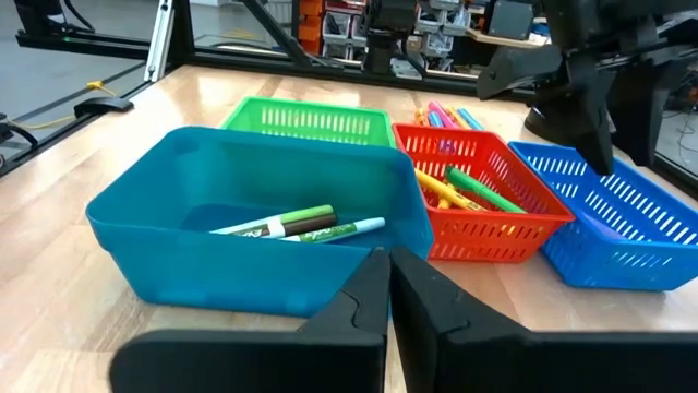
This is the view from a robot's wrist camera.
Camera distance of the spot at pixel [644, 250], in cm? 23.9 cm.
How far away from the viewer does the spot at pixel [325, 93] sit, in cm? 59.7 cm.
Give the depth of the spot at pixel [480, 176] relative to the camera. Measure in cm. 36.8 cm.
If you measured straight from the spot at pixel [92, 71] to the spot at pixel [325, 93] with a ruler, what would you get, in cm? 315.8 cm.
